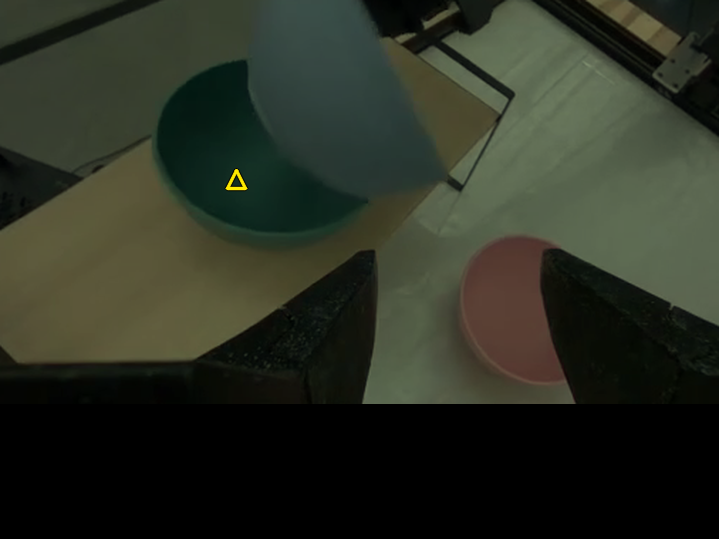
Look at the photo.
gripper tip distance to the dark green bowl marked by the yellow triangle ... 26.4 cm
